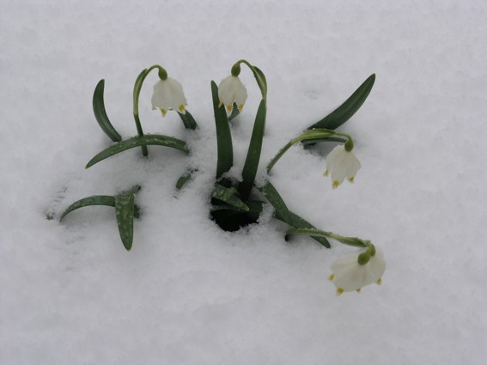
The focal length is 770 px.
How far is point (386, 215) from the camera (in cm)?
47.7
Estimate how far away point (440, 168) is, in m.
0.504
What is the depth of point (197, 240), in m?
0.455
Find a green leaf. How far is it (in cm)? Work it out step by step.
Position in the image: (138, 143)
Edge pixels: (88, 162), (183, 141)
Apparent size = √((183 - 88)² + (162 - 141)²) = 97 px
True size ≈ 5.8 cm
Depth = focal length × true size / apparent size = 770 × 5.8 / 97 = 46.0 cm
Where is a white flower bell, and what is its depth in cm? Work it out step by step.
Position in the image: (357, 272)
Edge pixels: (330, 279), (385, 264)
Apparent size = √((385 - 330)² + (279 - 264)²) = 57 px
True size ≈ 2.7 cm
Depth = focal length × true size / apparent size = 770 × 2.7 / 57 = 36.5 cm
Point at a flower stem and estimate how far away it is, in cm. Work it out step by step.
Position in the image: (136, 97)
Edge pixels: (142, 153), (149, 67)
Apparent size = √((149 - 142)² + (153 - 67)²) = 86 px
True size ≈ 4.7 cm
Depth = focal length × true size / apparent size = 770 × 4.7 / 86 = 42.1 cm
